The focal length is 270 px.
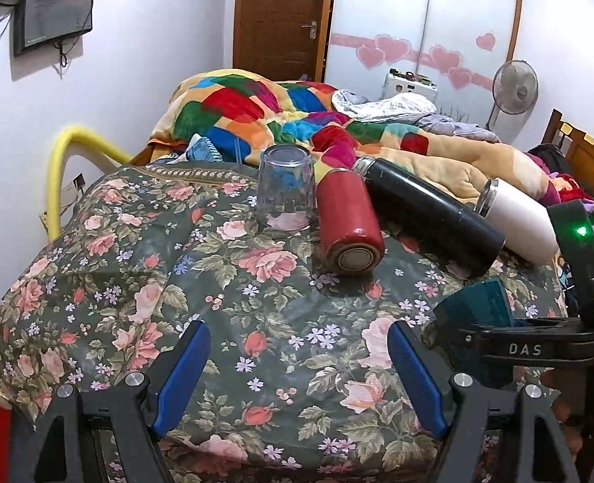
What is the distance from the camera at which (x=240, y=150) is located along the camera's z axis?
0.572 meters

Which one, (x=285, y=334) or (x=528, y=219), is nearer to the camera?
(x=285, y=334)

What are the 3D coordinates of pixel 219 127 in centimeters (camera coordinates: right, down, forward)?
(-19.0, -28.2, 60.1)

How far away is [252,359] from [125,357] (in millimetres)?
161

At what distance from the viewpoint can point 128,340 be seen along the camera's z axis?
248 millimetres

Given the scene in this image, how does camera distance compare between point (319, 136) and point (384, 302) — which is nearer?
point (384, 302)

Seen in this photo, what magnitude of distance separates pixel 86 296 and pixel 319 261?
0.300m

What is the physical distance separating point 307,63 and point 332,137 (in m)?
2.144

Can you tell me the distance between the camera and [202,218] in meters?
0.318

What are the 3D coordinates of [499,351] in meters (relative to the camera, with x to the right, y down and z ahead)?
(0.121, 0.064, 0.118)

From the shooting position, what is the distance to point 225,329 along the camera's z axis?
0.722ft

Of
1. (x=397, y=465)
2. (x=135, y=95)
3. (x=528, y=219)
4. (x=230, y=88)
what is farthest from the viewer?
(x=135, y=95)

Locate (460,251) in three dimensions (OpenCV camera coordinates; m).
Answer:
(0.183, 0.009, 0.263)

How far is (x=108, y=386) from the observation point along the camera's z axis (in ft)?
0.674

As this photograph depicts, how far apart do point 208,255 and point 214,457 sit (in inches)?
7.89

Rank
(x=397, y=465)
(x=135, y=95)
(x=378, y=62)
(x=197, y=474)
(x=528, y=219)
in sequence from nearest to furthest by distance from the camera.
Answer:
(x=397, y=465) → (x=197, y=474) → (x=528, y=219) → (x=135, y=95) → (x=378, y=62)

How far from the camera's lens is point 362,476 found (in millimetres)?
147

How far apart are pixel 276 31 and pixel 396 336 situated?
2.852 metres

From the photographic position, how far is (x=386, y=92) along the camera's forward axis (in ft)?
5.134

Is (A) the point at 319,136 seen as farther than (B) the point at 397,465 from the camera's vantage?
Yes

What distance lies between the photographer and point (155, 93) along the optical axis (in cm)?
139.7

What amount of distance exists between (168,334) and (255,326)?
0.081 metres

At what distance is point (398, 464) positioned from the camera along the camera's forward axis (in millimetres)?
143
